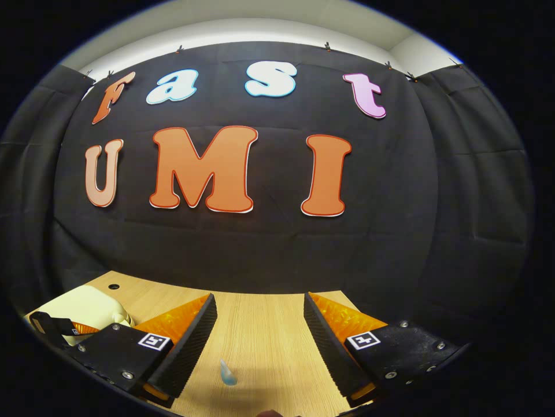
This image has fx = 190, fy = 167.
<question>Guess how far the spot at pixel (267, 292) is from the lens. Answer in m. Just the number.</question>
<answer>0.671</answer>
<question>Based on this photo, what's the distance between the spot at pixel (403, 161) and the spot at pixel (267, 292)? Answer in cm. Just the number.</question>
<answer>82.2</answer>
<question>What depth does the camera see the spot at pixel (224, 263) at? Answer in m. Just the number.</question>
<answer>0.612</answer>
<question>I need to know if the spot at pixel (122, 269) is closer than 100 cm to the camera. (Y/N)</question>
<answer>Y</answer>
